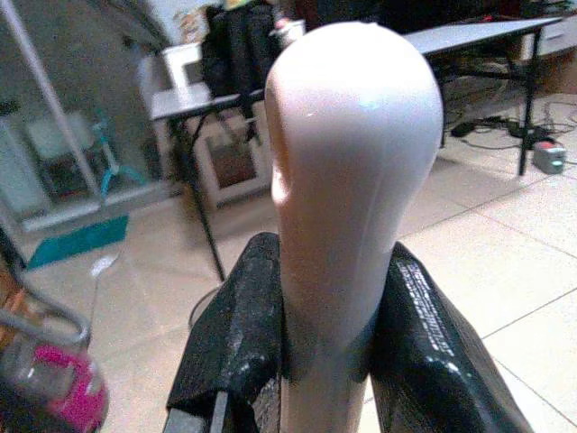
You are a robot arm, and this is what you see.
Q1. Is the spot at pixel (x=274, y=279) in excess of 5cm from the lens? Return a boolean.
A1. true

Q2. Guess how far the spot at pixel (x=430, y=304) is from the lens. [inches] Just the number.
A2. 2.5

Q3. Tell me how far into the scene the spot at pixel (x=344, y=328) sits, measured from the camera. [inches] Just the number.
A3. 2.6

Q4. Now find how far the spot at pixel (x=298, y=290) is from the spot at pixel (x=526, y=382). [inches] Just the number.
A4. 41.1

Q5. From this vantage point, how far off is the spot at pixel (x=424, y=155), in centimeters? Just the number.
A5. 6.1

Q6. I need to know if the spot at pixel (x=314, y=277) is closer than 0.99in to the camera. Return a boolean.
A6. false

